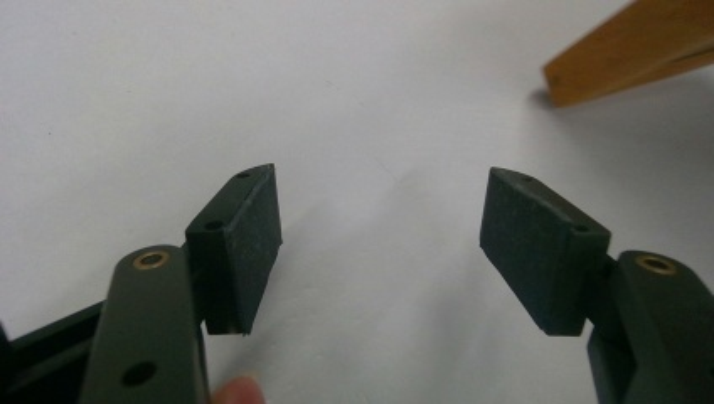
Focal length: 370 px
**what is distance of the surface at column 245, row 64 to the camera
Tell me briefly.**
Estimated at 15.4cm.

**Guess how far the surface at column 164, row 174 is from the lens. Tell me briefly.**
Close to 12.5cm.

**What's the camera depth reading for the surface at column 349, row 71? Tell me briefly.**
Roughly 16.1cm.

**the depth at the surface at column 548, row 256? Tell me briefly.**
Depth: 6.9cm.

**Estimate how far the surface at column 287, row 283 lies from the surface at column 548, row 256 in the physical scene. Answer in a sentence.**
It's about 7.4cm.

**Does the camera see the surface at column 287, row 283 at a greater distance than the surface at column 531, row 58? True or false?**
false

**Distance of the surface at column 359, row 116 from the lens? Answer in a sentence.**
That's 15.0cm.

